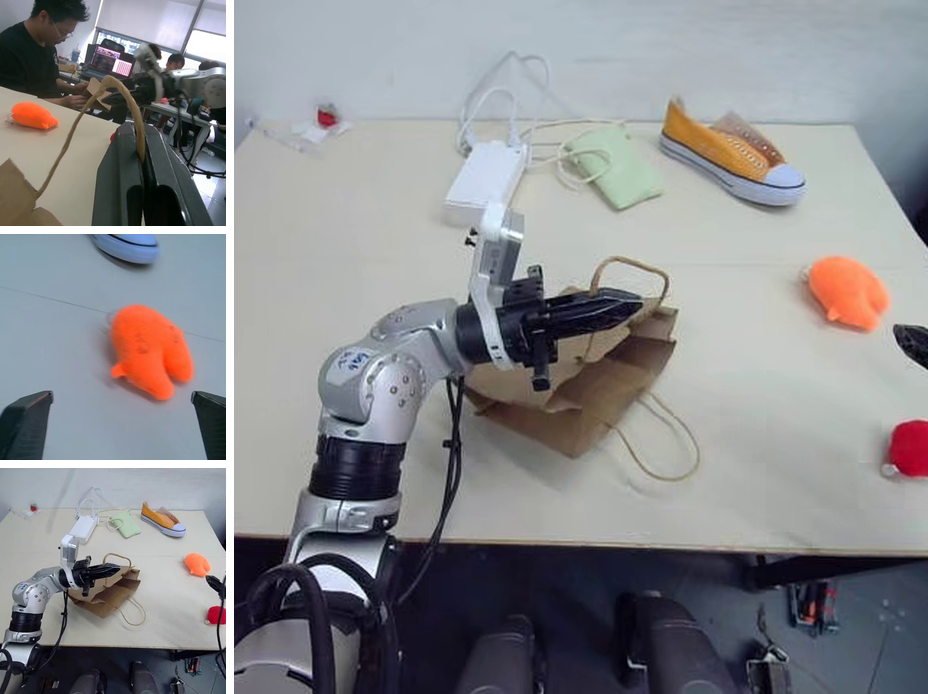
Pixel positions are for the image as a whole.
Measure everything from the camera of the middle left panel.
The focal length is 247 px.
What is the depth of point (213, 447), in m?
0.09
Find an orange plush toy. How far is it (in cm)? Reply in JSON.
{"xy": [150, 353], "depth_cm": 23.0}
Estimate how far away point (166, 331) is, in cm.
24.3
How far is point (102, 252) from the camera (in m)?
0.40
